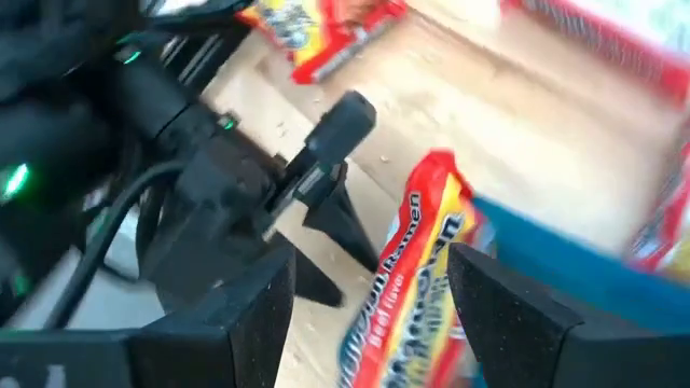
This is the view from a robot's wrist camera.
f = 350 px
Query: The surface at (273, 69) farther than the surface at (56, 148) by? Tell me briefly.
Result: That's about 22.0 cm.
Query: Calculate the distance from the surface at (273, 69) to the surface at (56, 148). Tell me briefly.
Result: It's about 25.2 cm.
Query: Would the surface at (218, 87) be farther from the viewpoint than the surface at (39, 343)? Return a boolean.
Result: True
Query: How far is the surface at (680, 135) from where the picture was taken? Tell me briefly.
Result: 22.2 cm, roughly.
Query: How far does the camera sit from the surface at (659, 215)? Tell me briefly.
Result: Around 21.1 cm.
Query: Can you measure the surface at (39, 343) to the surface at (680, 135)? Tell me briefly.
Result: 31.4 cm
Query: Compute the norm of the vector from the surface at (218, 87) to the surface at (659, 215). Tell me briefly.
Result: Estimated: 40.1 cm.
